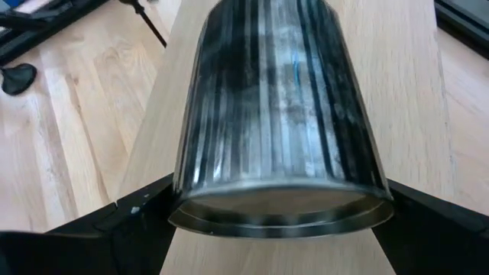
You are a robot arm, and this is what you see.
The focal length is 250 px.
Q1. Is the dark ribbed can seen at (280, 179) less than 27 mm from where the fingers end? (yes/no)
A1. No

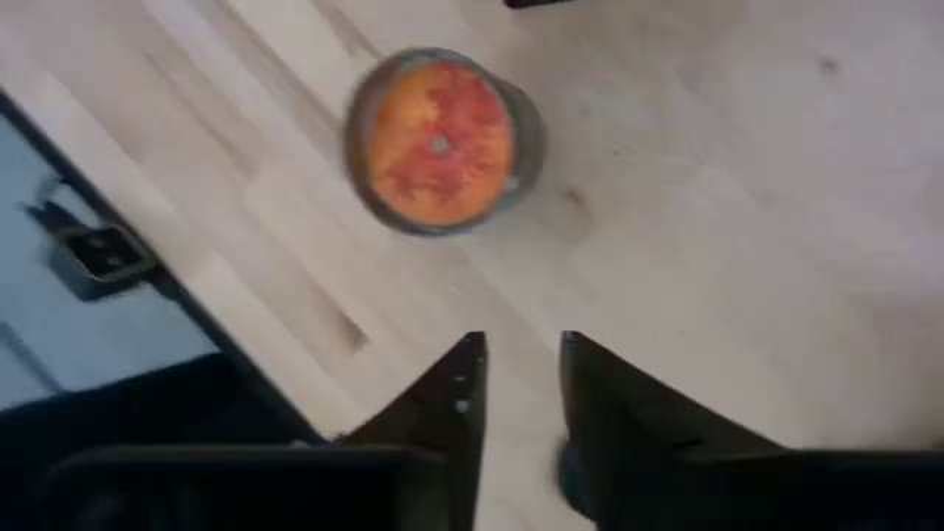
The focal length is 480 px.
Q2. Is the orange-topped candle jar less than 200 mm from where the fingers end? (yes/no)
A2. Yes

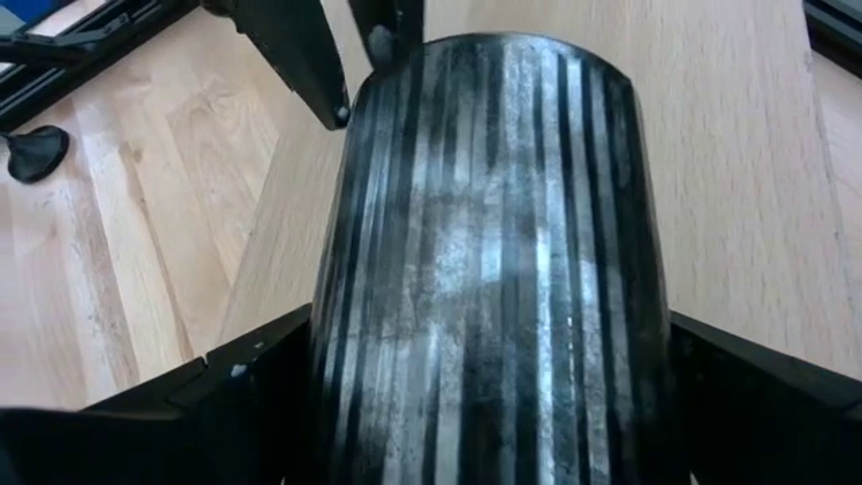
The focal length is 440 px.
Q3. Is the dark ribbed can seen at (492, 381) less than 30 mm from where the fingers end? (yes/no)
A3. No

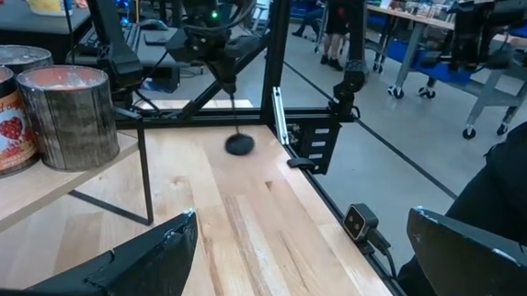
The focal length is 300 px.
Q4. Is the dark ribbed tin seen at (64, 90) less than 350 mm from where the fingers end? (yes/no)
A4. Yes

